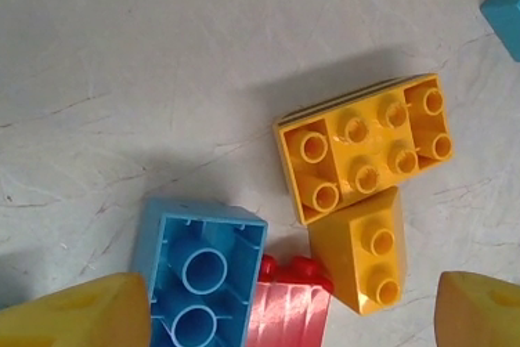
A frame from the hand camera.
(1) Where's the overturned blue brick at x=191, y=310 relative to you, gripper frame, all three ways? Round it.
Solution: 1 inch left, then 2 inches down, then 2 inches forward.
